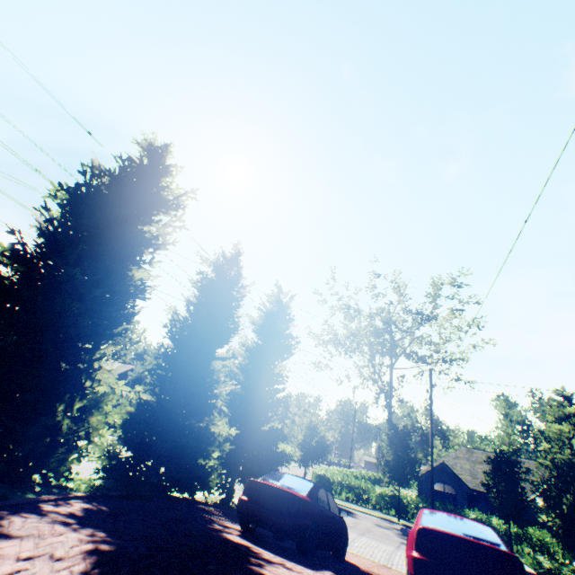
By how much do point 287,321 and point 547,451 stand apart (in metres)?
14.4

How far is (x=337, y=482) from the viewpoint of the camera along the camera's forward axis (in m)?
26.8

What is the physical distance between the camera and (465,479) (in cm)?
3172

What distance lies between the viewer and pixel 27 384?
6.11m

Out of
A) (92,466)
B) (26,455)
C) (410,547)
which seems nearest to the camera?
(410,547)

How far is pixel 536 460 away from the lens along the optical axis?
14.1 meters

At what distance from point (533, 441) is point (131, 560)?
103348 millimetres

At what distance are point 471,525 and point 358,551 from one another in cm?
960

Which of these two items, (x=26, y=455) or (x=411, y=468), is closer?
(x=26, y=455)

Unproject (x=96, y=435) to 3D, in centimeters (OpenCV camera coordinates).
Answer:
(-509, 394, 766)

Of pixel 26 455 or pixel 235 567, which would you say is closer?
pixel 235 567

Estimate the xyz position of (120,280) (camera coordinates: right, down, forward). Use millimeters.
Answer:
(-4719, -191, 8141)

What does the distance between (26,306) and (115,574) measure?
5.51 meters

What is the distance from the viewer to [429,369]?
2633 centimetres

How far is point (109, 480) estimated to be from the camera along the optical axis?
815 cm

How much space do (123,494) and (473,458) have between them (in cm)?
4102

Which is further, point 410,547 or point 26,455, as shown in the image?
point 26,455

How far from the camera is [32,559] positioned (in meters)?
3.27

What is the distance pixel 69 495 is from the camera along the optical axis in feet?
19.1

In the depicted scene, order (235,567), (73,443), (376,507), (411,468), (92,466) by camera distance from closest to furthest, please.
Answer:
1. (235,567)
2. (73,443)
3. (92,466)
4. (411,468)
5. (376,507)

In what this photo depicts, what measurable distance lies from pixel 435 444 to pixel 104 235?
84103mm

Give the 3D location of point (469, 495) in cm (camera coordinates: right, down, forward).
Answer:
(1932, 2209, 3053)

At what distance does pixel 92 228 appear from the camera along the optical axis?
27.1ft
